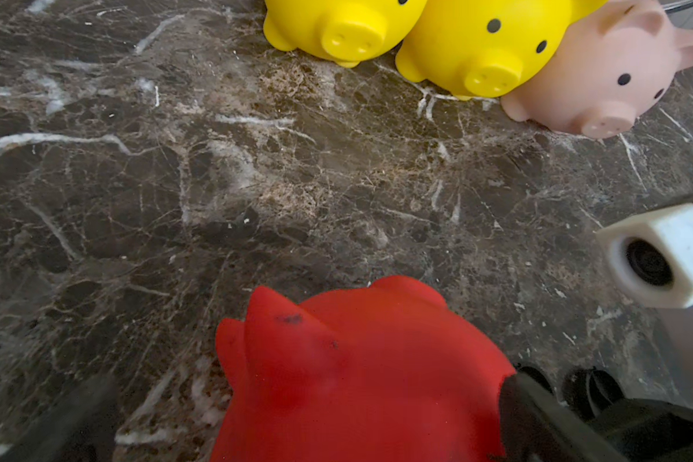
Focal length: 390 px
Prompt: how far do my fingers have to go to hit the pale pink piggy bank near <620, 56>, each way
Answer in inches.
Response: right 8.0 inches / up 1.6 inches / forward 7.6 inches

